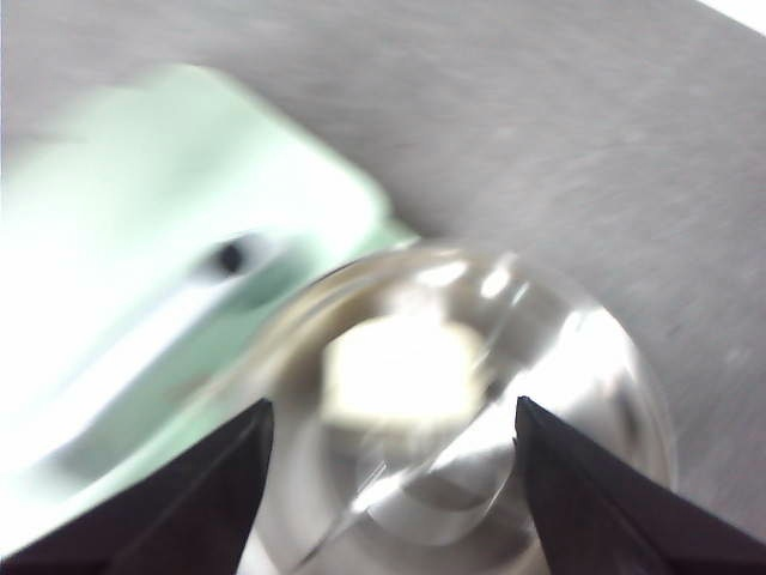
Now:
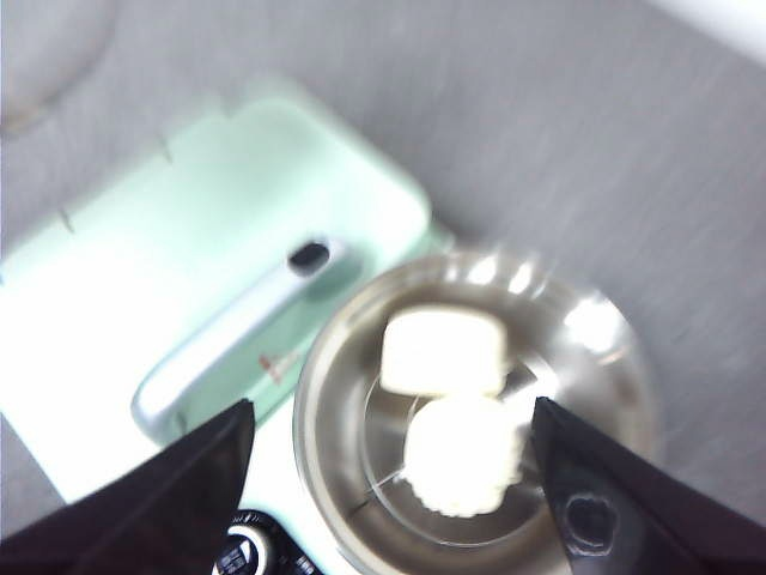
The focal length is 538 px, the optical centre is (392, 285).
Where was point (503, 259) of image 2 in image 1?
[474, 259]
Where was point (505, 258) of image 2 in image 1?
[476, 257]
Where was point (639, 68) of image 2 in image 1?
[618, 35]
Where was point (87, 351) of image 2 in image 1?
out of view
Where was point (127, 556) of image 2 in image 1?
on the gripper
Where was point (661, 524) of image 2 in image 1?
on the gripper
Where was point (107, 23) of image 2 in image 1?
out of view
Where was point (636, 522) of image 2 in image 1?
on the gripper
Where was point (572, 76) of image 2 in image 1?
[545, 44]
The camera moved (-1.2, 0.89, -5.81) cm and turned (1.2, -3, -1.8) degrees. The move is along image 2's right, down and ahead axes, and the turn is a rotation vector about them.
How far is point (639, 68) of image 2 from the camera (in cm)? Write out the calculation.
In image 1: (618, 35)
Lens distortion: small
With the camera's turn undone = (618, 35) rotated by (-1.2, 3, 1.8) degrees = (657, 50)
Disparity in x = 657 - 639 = 18 px
Pixels from centre = 657 - 392 = 265 px
Depth = (focal length * move right - pixels from centre * move ahead) / disparity = (538 * (-1.2) - 265 * (-5.81)) / 18 = (-645.6 - (-1539.65)) / 18 = 894.05 / 18 = 49.7 cm
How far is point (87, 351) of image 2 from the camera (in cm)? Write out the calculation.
In image 1: out of view, so can't triangulate
Estimated depth: about 29.8 cm
